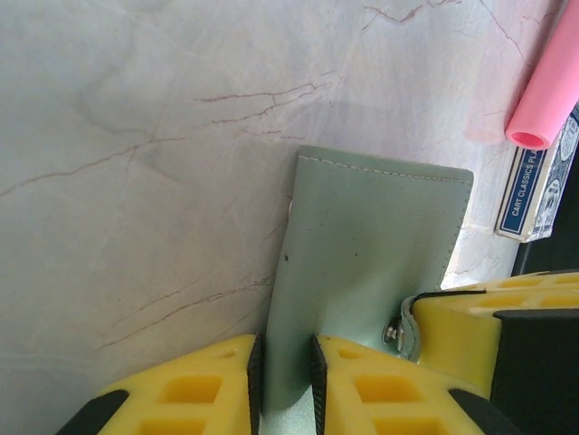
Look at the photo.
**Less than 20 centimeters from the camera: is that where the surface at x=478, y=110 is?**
yes

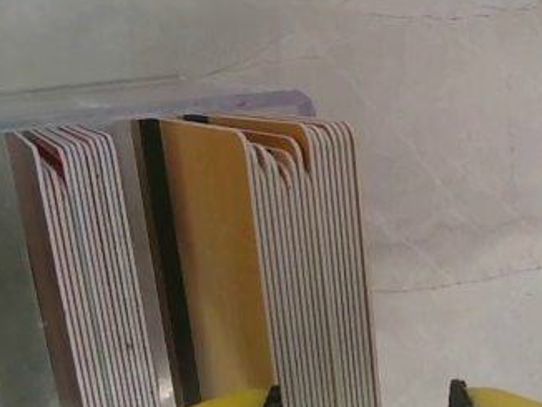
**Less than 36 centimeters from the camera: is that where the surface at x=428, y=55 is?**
yes

